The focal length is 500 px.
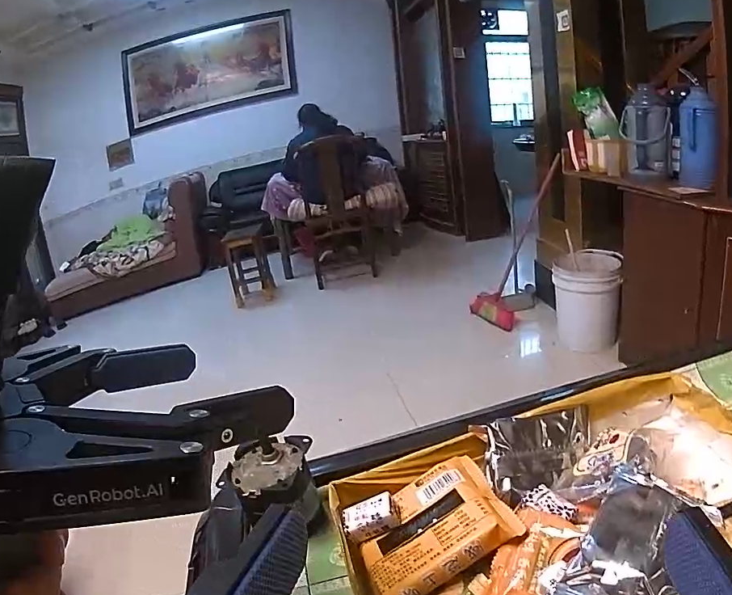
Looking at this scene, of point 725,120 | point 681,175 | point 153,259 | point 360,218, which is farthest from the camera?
point 153,259

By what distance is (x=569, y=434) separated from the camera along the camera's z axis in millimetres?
318

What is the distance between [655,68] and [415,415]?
1876 millimetres

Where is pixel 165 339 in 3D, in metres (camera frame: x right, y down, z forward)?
(-1.338, 0.226, 3.099)

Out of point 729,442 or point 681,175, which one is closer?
point 729,442

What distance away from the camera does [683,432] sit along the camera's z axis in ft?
1.088

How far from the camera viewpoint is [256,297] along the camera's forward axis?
347.1 centimetres

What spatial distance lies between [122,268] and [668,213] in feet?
14.391

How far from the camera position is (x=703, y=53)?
4.843 ft

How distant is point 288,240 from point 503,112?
298.3 cm

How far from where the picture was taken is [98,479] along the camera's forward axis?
0.112m

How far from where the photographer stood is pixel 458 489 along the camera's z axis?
0.276 meters

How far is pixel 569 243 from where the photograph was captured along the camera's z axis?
208.4 centimetres

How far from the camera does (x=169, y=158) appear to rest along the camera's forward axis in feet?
15.592

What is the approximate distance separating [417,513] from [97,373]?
196mm

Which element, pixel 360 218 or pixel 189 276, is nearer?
pixel 360 218

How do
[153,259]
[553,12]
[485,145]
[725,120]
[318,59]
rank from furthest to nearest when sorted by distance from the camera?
[318,59]
[153,259]
[485,145]
[553,12]
[725,120]

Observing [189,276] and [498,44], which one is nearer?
[189,276]

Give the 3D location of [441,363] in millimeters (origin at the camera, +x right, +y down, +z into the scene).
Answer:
(323, 282, 2102)

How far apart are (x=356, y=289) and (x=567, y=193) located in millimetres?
1529

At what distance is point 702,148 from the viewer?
4.361 feet

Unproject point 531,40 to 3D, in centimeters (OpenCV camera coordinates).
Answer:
(73.0, -131.1, 214.8)

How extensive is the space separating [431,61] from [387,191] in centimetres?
192.2
